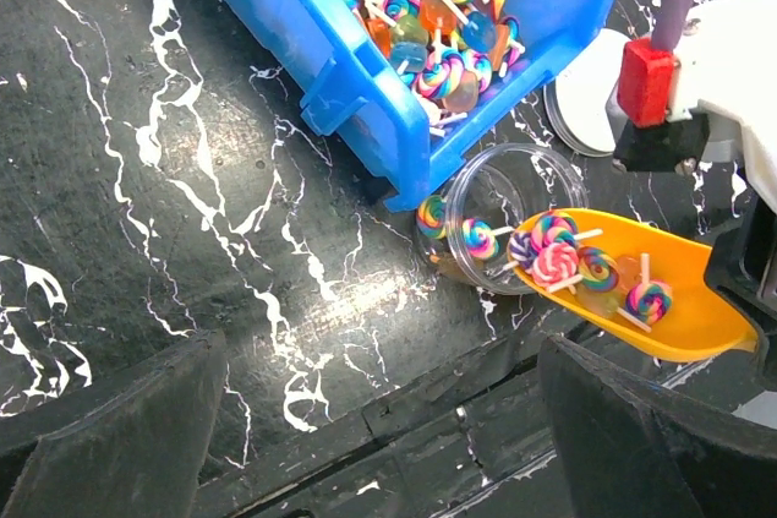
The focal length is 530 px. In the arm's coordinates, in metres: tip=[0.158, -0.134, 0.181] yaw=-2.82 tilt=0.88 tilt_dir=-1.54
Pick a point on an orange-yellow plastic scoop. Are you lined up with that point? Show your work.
Orange-yellow plastic scoop: pixel (701, 328)
Where the gripper would land if lowered vertically: (286, 299)
Gap right in the image ≈ 0.177 m
Gap up in the image ≈ -0.009 m
Image right, in the arm's axes = (cos(yaw), sin(yaw)) = (cos(-2.82), sin(-2.82)) = (-0.949, -0.316)
Image up, in the arm's axes = (-sin(yaw), cos(yaw)) = (0.316, -0.949)
Move = gap right × image right + gap up × image up = 0.177 × (-0.949, -0.316) + (-0.009) × (0.316, -0.949) = (-0.171, -0.047) m
New position = tip + move = (0.158, -0.134) + (-0.171, -0.047) = (-0.013, -0.181) m
Length of the move = √((-0.171)² + (-0.047)²) = 0.177 m
Lined up (within 0.02 m)? 0.177 ≥ 0.02, so no
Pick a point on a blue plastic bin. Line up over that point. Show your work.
Blue plastic bin: pixel (360, 104)
Where the gripper would land if lowered vertically: (286, 299)
Gap right in the image ≈ 0.014 m
Gap up in the image ≈ 0.087 m
Image right, in the arm's axes = (cos(yaw), sin(yaw)) = (cos(-2.82), sin(-2.82)) = (-0.949, -0.316)
Image up, in the arm's axes = (-sin(yaw), cos(yaw)) = (0.316, -0.949)
Move = gap right × image right + gap up × image up = 0.014 × (-0.949, -0.316) + 0.087 × (0.316, -0.949) = (0.014, -0.087) m
New position = tip + move = (0.158, -0.134) + (0.014, -0.087) = (0.172, -0.221) m
Length of the move = √(0.014² + (-0.087)²) = 0.088 m
Lined up already (within 0.02 m)? 0.088 ≥ 0.02, so no
